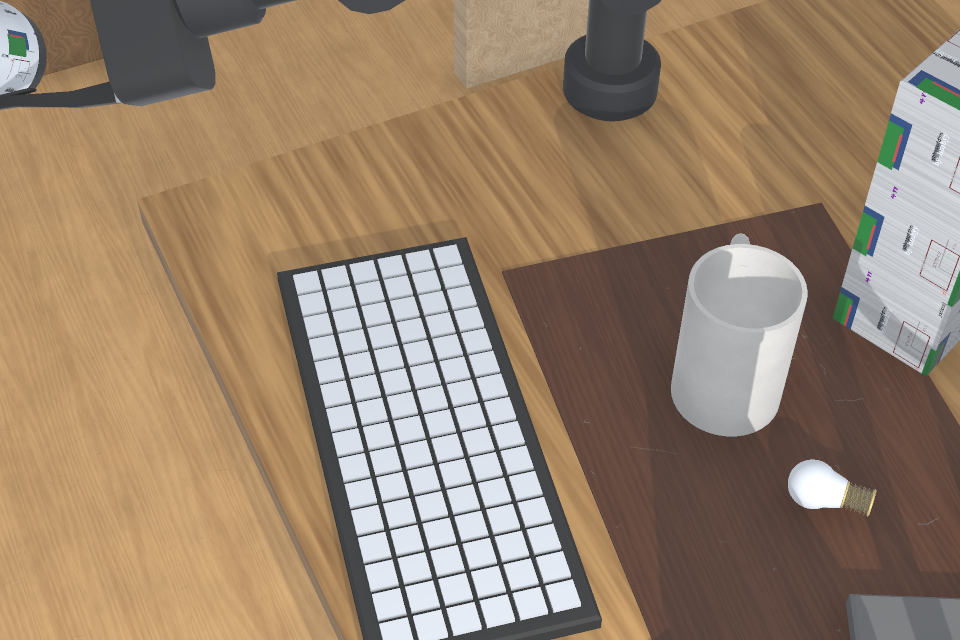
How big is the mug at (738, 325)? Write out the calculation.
True span ≈ 11.9 cm
Edges: (710, 432), (759, 246)
Apparent span = √((759 - 710)² + (432 - 246)²) = 192 px
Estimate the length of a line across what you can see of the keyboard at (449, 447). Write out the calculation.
True span ≈ 12.9 cm
Edges: (325, 477), (533, 427)
Apparent span = √((533 - 325)² + (477 - 427)²) = 214 px
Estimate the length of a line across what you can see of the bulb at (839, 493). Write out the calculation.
True span ≈ 5.0 cm
Edges: (789, 476), (872, 504)
Apparent span = √((872 - 789)² + (504 - 476)²) = 88 px
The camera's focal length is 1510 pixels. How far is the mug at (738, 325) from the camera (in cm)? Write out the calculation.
Distance from the camera = focal length × true span / apparent span = 1510 × 11.9 / 192 = 93.6 cm
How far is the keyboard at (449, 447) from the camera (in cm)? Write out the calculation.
Distance from the camera = focal length × true span / apparent span = 1510 × 12.9 / 214 = 91.0 cm
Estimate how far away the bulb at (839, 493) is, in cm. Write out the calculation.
Distance from the camera = focal length × true span / apparent span = 1510 × 5.0 / 88 = 85.8 cm
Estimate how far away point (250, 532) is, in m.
1.70
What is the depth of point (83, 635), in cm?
161.6
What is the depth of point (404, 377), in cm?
93.7
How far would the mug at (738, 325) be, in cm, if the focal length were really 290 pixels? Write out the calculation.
Distance from the camera = focal length × true span / apparent span = 290 × 11.9 / 192 = 18.0 cm
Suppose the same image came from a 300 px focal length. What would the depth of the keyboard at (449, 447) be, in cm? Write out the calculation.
Distance from the camera = focal length × true span / apparent span = 300 × 12.9 / 214 = 18.1 cm
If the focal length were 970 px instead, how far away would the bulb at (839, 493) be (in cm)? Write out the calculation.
Distance from the camera = focal length × true span / apparent span = 970 × 5.0 / 88 = 55.1 cm
